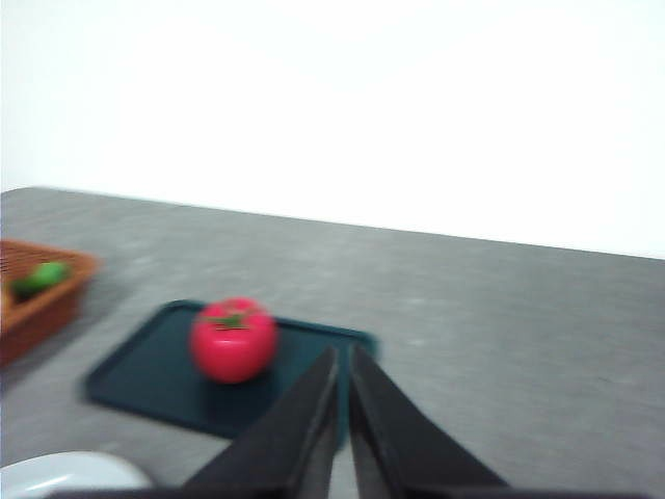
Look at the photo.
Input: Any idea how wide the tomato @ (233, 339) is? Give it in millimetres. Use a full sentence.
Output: The real width of the tomato @ (233, 339) is roughly 83 mm.
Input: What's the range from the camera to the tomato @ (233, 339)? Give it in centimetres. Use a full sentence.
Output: In camera coordinates, the tomato @ (233, 339) has a depth of 42.8 cm.
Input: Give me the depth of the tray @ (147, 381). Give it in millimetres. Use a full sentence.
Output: The distance between the lens and the tray @ (147, 381) is 461 mm.
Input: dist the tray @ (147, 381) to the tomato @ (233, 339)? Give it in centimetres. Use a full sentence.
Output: In the real scene, the tray @ (147, 381) and the tomato @ (233, 339) are separated by 10.8 cm, point to point.
